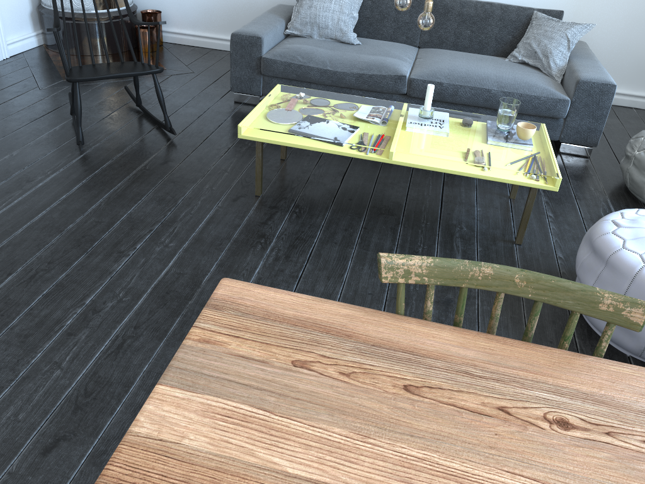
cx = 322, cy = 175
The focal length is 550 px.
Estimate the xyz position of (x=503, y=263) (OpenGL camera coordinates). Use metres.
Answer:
(0.78, -0.38, -2.39)

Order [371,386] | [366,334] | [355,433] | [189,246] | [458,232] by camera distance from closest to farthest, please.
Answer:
[355,433]
[371,386]
[366,334]
[189,246]
[458,232]

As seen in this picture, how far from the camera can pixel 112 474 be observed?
72 centimetres

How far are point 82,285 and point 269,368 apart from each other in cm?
145

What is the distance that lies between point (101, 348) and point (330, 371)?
1211 millimetres

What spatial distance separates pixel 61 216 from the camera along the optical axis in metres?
2.47

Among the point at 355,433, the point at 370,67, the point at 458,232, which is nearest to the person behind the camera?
the point at 355,433

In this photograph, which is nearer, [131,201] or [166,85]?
[131,201]

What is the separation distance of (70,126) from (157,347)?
1.92 m

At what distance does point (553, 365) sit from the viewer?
936 millimetres

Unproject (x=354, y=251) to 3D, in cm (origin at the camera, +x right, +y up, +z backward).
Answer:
(14, -33, -242)

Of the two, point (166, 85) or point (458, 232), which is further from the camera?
point (166, 85)

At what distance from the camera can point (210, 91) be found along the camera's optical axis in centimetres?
397

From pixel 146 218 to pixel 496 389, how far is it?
1.94m

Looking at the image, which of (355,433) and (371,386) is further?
(371,386)

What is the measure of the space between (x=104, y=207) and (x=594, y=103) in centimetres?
275

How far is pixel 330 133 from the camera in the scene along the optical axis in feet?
39.2

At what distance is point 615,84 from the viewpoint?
126 inches

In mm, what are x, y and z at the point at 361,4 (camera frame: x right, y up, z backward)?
(282, 1244, -4033)

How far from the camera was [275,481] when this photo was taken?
0.73 m

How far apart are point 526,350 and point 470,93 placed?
259 centimetres

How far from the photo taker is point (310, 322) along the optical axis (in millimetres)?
986

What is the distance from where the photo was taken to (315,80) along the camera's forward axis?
3.56 m
